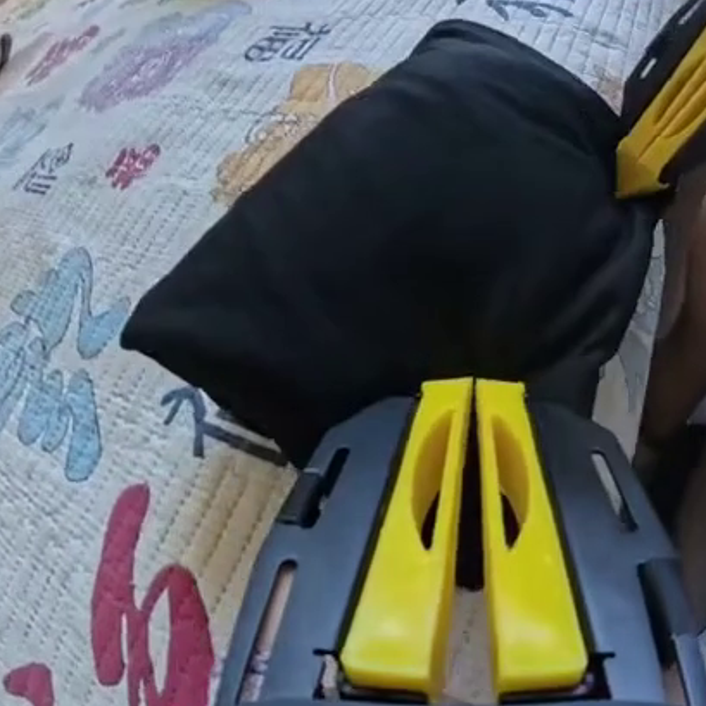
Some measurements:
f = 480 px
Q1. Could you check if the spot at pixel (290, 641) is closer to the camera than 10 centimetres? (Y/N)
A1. Y

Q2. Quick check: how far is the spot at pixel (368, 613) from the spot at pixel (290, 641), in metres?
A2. 0.013 metres

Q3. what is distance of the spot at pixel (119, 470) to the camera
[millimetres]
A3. 231 millimetres

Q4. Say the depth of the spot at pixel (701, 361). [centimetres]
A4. 41.9 centimetres

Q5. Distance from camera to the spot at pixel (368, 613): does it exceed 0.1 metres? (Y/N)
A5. N

